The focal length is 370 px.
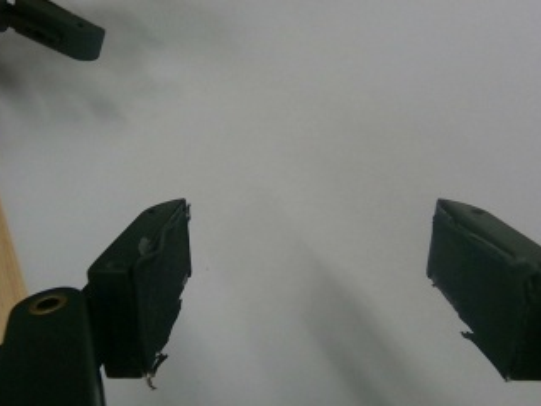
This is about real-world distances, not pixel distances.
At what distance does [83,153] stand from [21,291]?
8.0cm

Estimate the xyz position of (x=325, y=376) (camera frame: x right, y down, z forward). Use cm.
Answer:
(2.1, 6.5, 13.8)

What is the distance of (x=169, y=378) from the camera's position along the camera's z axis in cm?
14.4

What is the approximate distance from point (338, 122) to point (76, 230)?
147 mm

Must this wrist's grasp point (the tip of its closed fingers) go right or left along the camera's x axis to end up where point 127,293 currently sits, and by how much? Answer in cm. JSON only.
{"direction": "left", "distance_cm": 3.7}

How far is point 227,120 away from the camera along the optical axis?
21.2 cm

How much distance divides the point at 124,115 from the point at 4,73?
0.363 feet

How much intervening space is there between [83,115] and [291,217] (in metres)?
0.149

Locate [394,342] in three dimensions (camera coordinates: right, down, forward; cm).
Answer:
(4.8, 5.4, 14.1)

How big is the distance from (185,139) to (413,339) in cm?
15.1

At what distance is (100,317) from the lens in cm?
6.8

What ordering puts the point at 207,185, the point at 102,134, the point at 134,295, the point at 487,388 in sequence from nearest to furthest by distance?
the point at 134,295 < the point at 487,388 < the point at 207,185 < the point at 102,134

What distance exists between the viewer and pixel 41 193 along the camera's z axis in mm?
199

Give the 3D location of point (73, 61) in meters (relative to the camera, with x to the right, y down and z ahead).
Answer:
(-0.139, -0.100, 0.261)

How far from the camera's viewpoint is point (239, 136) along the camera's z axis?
204 mm

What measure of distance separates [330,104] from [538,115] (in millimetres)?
110

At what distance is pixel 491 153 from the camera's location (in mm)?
181

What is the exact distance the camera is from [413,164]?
182 mm

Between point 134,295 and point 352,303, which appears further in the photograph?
point 352,303

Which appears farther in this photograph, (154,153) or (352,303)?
(154,153)

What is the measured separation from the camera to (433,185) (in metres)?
0.175

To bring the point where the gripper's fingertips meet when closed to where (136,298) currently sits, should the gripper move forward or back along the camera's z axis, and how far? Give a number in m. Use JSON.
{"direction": "back", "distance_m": 0.044}

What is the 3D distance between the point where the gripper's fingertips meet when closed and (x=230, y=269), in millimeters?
64

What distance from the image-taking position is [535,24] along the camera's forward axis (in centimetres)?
22.8

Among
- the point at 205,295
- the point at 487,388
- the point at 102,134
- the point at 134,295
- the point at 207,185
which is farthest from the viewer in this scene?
the point at 102,134

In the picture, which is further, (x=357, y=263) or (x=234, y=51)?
(x=234, y=51)

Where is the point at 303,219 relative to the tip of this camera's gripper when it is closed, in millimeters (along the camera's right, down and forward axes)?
(4, 1, 61)
